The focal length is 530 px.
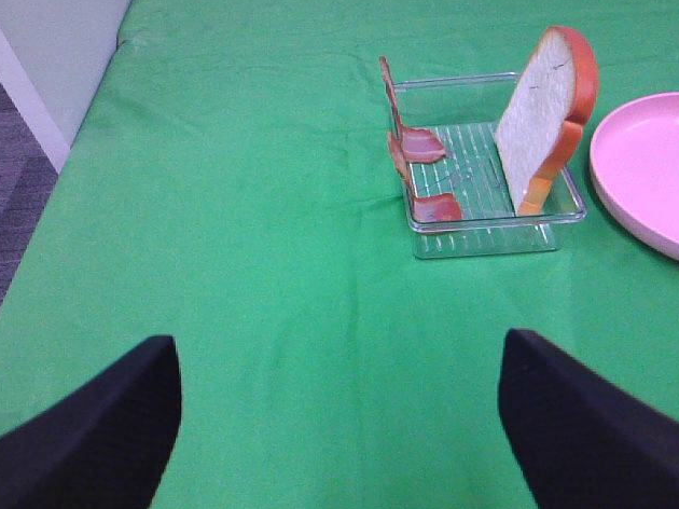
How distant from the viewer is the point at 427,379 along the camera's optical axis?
1.247ft

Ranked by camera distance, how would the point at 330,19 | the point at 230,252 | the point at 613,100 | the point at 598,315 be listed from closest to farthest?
the point at 598,315
the point at 230,252
the point at 613,100
the point at 330,19

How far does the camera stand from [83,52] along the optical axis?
602 millimetres

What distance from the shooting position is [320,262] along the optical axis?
448mm

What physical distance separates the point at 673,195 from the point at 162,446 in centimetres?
48.7

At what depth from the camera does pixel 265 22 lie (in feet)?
2.297

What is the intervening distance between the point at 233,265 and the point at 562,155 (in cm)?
27.8

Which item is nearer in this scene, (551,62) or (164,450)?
(164,450)

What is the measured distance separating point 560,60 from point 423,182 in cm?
15.5

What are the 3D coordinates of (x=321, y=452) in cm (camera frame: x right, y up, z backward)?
(-1.2, -12.8, -35.4)

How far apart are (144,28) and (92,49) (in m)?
0.107

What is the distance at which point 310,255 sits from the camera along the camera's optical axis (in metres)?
0.454

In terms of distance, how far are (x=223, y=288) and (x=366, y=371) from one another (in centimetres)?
13.8

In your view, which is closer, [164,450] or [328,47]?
[164,450]

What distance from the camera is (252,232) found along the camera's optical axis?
473 mm

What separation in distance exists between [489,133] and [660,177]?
0.155 metres

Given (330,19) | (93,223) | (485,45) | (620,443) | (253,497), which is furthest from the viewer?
(330,19)

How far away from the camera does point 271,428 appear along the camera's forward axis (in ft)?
1.199

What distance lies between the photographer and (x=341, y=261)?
44.8cm

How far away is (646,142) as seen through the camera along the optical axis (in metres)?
0.500

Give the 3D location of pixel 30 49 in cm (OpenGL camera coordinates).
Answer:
(-29.6, 19.7, -50.5)

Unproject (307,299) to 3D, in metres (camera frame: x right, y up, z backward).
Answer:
(-0.025, -0.036, -0.427)
